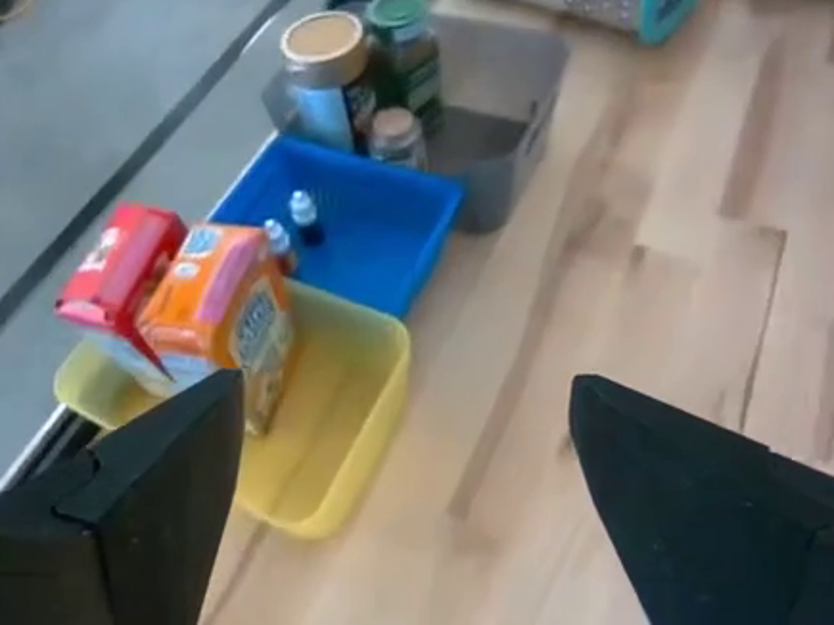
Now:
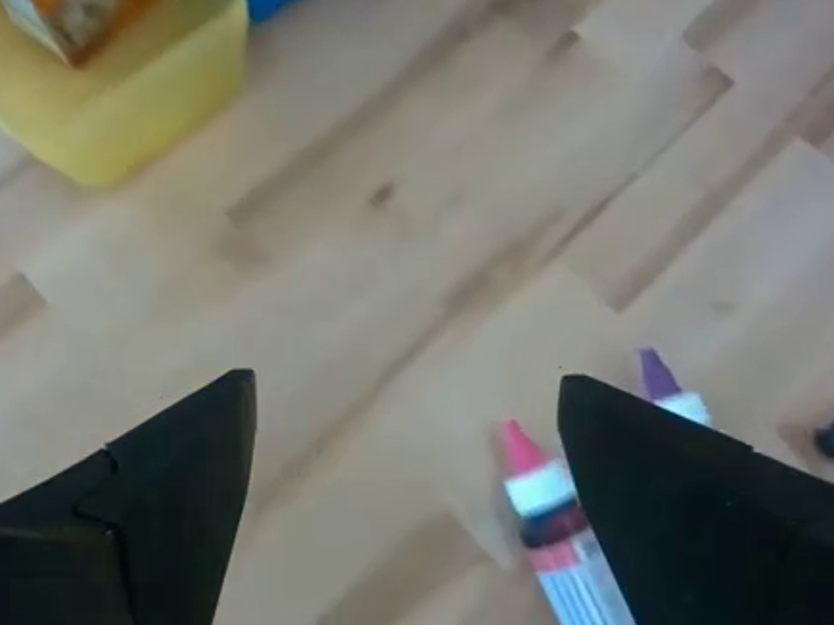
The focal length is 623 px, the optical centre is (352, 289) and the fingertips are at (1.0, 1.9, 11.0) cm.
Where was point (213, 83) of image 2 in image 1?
[395, 410]
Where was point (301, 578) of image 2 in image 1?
out of view
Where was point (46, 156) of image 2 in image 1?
[303, 530]
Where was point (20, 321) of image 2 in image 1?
out of view
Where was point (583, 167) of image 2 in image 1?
[716, 347]
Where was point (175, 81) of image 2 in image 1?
[376, 425]
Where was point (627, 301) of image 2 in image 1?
[831, 448]
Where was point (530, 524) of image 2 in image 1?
out of view
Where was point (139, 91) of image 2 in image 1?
[359, 446]
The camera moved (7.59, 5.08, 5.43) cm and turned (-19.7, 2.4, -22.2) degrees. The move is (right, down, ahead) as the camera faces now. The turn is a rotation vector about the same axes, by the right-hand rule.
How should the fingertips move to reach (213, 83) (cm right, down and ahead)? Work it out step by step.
In image 1: (395, 410)
Lens distortion: small
Corrected for the turn = (395, 410) rotated by (19.7, -2.4, 22.2) degrees = (362, 201)
Shift in x = 362 - 213 = 149 px
Pixels from centre = 362 - 352 = 10 px
Depth = (focal length · move right - pixels from centre · move ahead) / shift = (623 · 7.59 - 10 · 5.43) / 149 = (4728.57 - 54.3) / 149 = 4674.27 / 149 = 31.4 cm
Right of the camera = (x - centre x) · depth / focal length = (213 - 352) · 31.4 / 623 = -7.0 cm
Down from the camera = (y - centre y) · depth / focal length = (83 - 289) · 31.4 / 623 = -10.4 cm
Offset = (right, down, depth) - fingertips = (-7.0, -10.4, 31.4) - (1.0, 1.9, 11.0) = (-8.0, -12.3, 20.4) cm
Would closing now pinch that exact spot? no
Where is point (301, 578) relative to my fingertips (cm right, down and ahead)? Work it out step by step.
In image 1: out of view, so can't triangulate
Depth ≈ 27.5 cm
Right of the camera = (x - centre x) · depth / focal length = (301 - 352) · 27.5 / 623 = -2.3 cm
Down from the camera = (y - centre y) · depth / focal length = (578 - 289) · 27.5 / 623 = 12.8 cm
Offset = (right, down, depth) - fingertips = (-2.3, 12.8, 27.5) - (1.0, 1.9, 11.0) = (-3.3, 10.9, 16.5) cm
Would closing now pinch that exact spot? no
